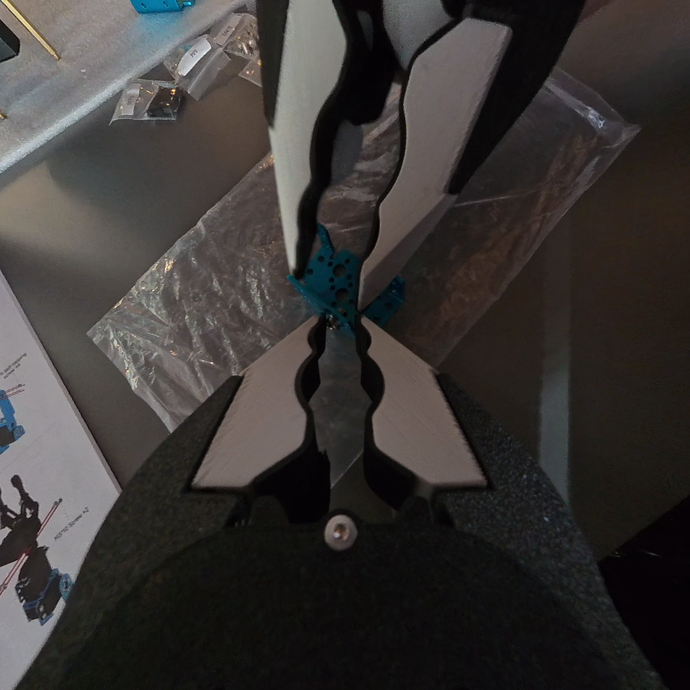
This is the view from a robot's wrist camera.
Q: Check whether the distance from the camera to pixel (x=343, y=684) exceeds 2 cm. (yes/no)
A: yes
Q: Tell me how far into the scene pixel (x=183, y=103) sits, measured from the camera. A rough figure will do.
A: 22 cm
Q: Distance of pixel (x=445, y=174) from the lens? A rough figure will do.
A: 10 cm
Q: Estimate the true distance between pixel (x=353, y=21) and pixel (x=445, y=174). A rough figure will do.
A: 6 cm
